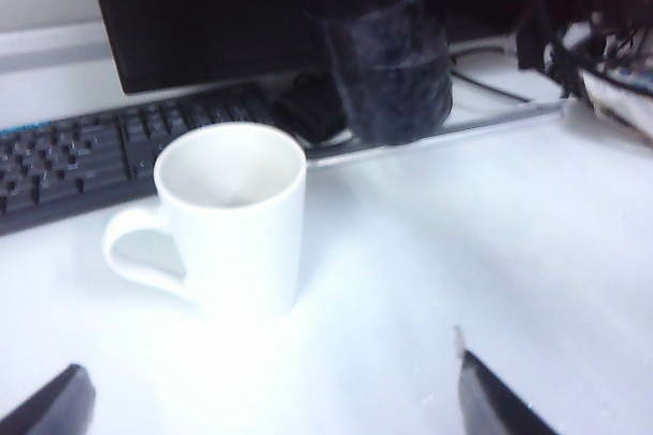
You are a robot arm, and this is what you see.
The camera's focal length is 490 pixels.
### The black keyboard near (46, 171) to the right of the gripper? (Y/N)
N.

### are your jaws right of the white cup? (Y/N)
Y.

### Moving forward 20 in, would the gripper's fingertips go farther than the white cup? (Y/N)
Y.

